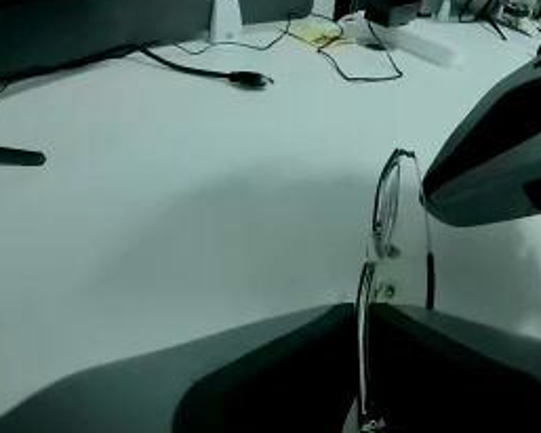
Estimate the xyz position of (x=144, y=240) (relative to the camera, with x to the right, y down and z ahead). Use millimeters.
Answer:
(-73, 15, 190)

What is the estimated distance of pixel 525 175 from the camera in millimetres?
102

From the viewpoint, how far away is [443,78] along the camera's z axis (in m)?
0.37

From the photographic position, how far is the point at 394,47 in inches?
17.29

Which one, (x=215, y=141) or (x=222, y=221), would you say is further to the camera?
(x=215, y=141)

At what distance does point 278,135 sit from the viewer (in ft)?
0.85

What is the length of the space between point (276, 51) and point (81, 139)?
10.33 inches

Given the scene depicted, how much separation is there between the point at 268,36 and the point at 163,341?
0.41m

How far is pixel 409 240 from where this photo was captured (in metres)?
0.19

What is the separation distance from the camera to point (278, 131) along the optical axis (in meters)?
0.26

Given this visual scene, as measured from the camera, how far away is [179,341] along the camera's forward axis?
6.07 inches

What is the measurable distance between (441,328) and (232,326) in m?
0.10

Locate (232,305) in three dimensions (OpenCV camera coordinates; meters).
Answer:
(-0.020, 0.045, 0.166)

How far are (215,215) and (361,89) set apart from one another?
0.750 ft

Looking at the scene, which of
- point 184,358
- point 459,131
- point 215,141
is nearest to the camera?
point 184,358

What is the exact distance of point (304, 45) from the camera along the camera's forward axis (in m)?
0.41

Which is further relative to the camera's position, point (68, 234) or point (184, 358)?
point (68, 234)
